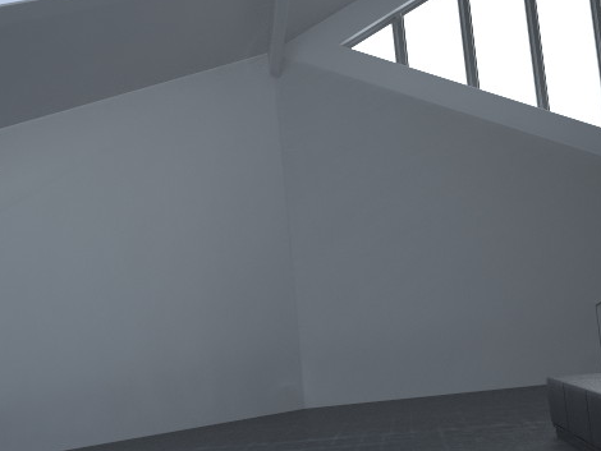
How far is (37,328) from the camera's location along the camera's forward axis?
1439 cm

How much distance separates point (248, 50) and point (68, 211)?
498 centimetres

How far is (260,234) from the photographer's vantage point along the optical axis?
18.3 metres

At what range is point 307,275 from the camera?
1897cm

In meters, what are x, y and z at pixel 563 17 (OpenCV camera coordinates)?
(4.86, -3.86, 21.07)

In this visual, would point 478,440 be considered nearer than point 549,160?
Yes

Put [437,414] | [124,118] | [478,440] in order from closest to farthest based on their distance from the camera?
[478,440] < [437,414] < [124,118]

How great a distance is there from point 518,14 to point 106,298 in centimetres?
990

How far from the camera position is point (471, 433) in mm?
12142

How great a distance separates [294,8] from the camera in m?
18.8

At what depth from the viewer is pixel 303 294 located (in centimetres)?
1892

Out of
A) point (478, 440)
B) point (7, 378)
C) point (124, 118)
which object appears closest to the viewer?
point (478, 440)

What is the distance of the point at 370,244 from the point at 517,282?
2.66 m

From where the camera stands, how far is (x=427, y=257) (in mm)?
19404

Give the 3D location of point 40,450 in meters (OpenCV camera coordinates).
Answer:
(-3.26, 2.81, 14.18)

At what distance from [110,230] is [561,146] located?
28.3ft

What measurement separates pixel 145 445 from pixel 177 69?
19.4 feet

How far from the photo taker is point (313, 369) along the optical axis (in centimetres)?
1880

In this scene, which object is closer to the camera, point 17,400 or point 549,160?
point 17,400

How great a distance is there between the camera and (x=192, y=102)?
17.4 meters

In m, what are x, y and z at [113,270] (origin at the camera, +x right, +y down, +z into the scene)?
(-2.59, 0.62, 15.59)

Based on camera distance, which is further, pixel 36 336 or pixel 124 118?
pixel 124 118

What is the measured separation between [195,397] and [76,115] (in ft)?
14.6
